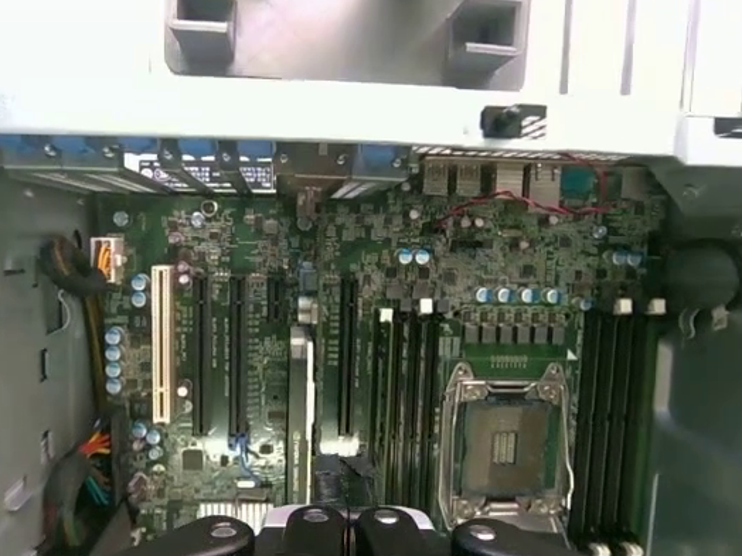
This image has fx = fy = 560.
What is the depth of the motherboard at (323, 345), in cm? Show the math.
Actual size: about 27.6 cm
Edges: (106, 353), (588, 337)
Size in pixels = sqrt((588 - 106)^2 + (353 - 337)^2) = 482 px
Distance = focal length * actual size / size in pixels = 560 * 27.6 / 482 = 32.1 cm
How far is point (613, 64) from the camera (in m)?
0.332
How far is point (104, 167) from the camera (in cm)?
19.6
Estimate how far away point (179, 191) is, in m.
0.294
